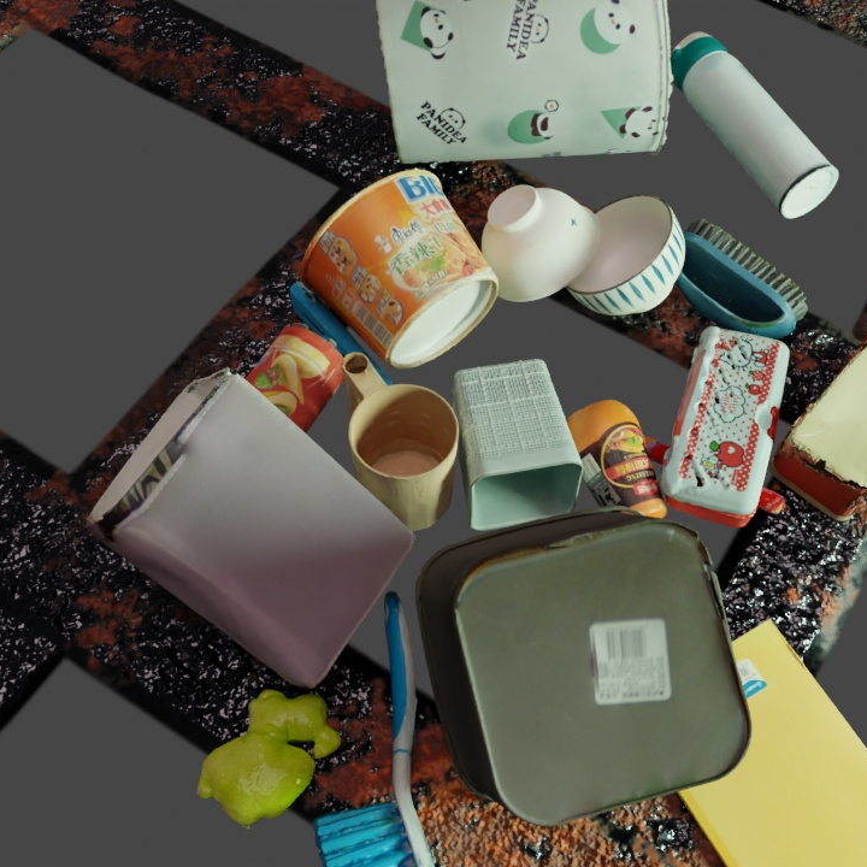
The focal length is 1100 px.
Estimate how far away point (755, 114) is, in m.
1.089
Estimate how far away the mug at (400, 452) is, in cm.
89.1
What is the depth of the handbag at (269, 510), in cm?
80.4
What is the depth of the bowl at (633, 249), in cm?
100.7
